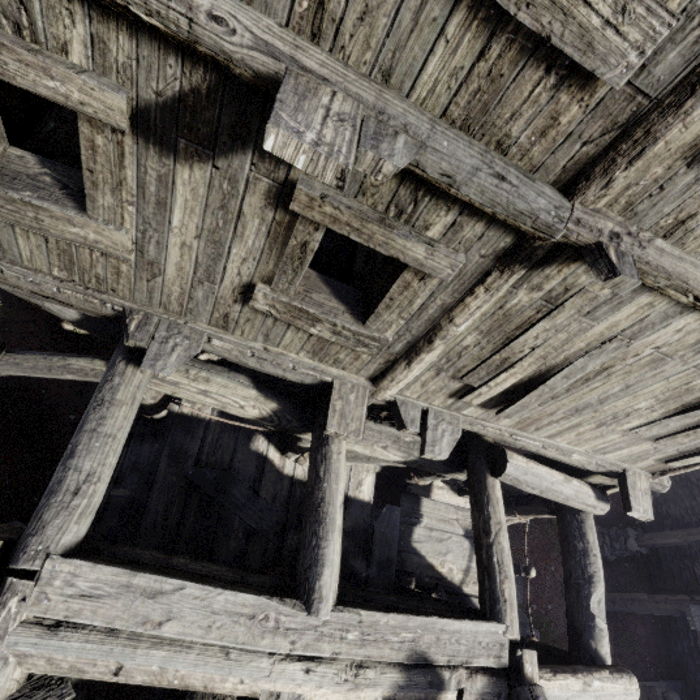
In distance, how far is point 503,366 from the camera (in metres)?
4.22

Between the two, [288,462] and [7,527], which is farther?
[288,462]

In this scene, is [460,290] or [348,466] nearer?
[460,290]

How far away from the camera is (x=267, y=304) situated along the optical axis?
3.82 metres

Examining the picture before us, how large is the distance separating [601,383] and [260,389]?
3.79 meters

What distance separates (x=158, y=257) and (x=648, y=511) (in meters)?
7.03

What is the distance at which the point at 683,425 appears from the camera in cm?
493

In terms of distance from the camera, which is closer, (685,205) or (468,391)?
(685,205)

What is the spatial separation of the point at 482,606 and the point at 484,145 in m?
4.52

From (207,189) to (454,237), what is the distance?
5.96 feet

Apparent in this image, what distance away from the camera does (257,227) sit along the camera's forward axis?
3261 millimetres

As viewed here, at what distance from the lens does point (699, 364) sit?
393 centimetres

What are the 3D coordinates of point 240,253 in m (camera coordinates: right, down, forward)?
(-0.91, -0.79, 3.48)

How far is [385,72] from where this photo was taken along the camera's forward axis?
236 cm

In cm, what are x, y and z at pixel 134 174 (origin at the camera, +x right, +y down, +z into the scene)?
(-152, -123, 299)

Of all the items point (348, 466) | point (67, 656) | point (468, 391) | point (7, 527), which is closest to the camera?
point (67, 656)

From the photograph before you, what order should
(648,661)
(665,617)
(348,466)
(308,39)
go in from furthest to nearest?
(665,617)
(648,661)
(348,466)
(308,39)

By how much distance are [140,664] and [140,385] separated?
92.1 inches

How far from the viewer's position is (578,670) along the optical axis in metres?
4.67

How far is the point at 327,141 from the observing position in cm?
210

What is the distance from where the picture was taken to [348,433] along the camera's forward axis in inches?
178

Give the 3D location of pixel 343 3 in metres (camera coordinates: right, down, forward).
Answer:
(-0.03, -1.68, 2.13)

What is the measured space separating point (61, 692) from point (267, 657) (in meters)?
1.43
